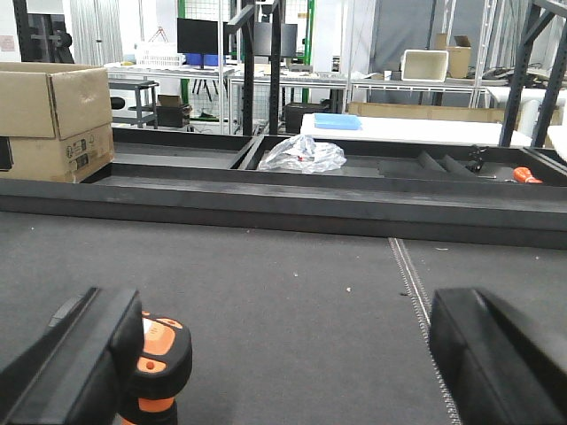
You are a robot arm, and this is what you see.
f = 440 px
> From where this photo was taken, how far away is the crumpled plastic bag at (x=306, y=156), in cm?
160.1 centimetres
> Please compare the point at (x=477, y=197) and the point at (x=294, y=393) and say which is nearer to the camera.
The point at (x=294, y=393)
> Please report the distance between the lens and the point at (x=89, y=100). Use cm.
103.9 centimetres
> Report the depth value at the point at (x=339, y=229). Use cm.
90.8 centimetres
> Of the two, the point at (x=303, y=175) and the point at (x=312, y=134), which is closest to the camera?
The point at (x=303, y=175)
> Estimate how far the point at (x=477, y=197) lies from the crumpled plastic bag at (x=306, y=156) in the physical scene. Use cm.
64.7 centimetres
> Find the depth of the point at (x=264, y=332). Use cm.
60.7 centimetres
> Report the point-to-point distance between the point at (x=312, y=134) and the point at (x=339, y=229). Use cm.
115.4 centimetres
